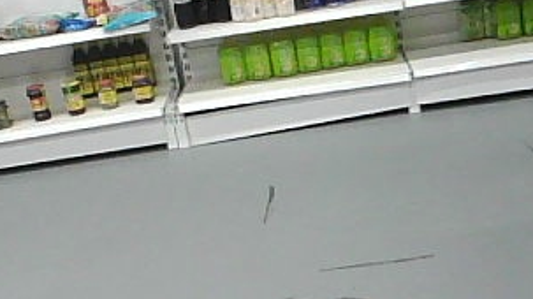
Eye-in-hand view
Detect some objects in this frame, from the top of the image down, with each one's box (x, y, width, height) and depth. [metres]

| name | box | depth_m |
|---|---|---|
| green bottle | [318, 30, 29, 39] | 3.386 |
| white store shelf | [178, 58, 234, 56] | 3.358 |

